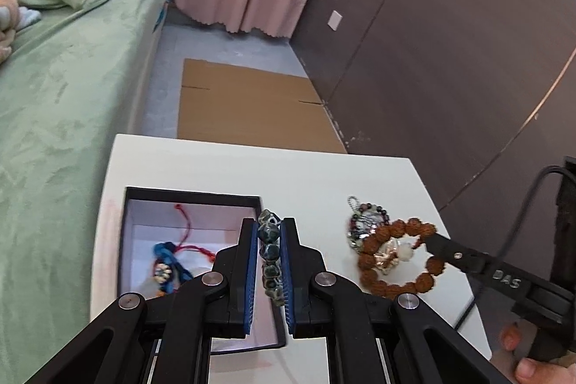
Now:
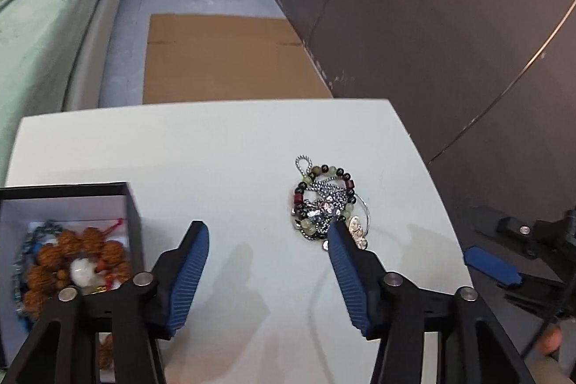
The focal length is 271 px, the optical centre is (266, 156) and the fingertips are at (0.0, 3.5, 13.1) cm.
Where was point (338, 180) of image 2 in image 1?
[377, 215]
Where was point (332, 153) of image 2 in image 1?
[371, 196]
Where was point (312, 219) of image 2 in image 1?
[363, 240]
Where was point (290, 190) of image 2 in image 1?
[346, 218]
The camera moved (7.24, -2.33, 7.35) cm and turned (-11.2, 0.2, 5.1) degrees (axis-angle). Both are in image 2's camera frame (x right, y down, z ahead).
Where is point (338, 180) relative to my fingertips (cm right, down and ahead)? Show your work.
Same point in image 1: (377, 215)
Lens distortion: too large to triangulate
Depth ~ 23.7 cm
Right of the camera = (x - centre x) * depth / focal length = (338 - 266) * 23.7 / 271 = 6.3 cm
Down from the camera = (y - centre y) * depth / focal length = (180 - 156) * 23.7 / 271 = 2.1 cm
From the fingertips = (right, down, depth) - fingertips = (6.3, 2.1, 23.7) - (0.0, 3.5, 13.1) = (6.3, -1.4, 10.6) cm
Between the fingers? no
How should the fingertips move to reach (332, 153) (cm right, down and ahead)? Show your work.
Same point in image 1: (371, 196)
Lens distortion: too large to triangulate
Depth ~ 26.2 cm
Right of the camera = (x - centre x) * depth / focal length = (332 - 266) * 26.2 / 271 = 6.4 cm
Down from the camera = (y - centre y) * depth / focal length = (153 - 156) * 26.2 / 271 = -0.3 cm
From the fingertips = (right, down, depth) - fingertips = (6.4, -0.3, 26.2) - (0.0, 3.5, 13.1) = (6.4, -3.8, 13.1) cm
Between the fingers? no
